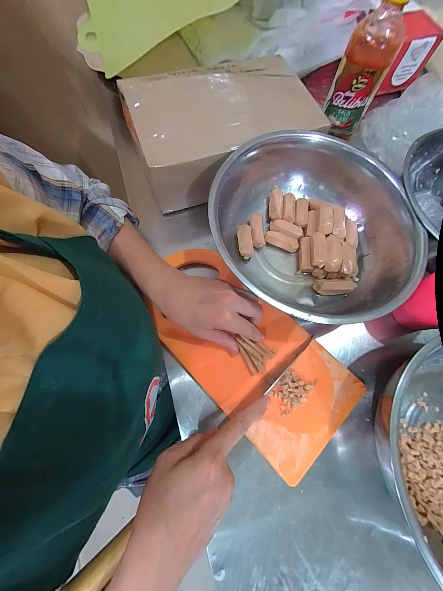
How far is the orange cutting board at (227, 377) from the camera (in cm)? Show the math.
Opposite edges: (165, 259), (345, 421)
Actual size ≈ 30.7 cm
Apparent size = sqrt((345 - 165)^2 + (421 - 259)^2) = 242 px
Focal length ≈ 220 px
Depth = focal length * actual size / apparent size = 220 * 30.7 / 242 = 27.9 cm
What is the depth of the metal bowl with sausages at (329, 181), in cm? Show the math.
Opposite edges: (211, 233), (426, 233)
Actual size ≈ 28.5 cm
Apparent size = 426 - 211 = 215 px
Depth = focal length * actual size / apparent size = 220 * 28.5 / 215 = 29.2 cm
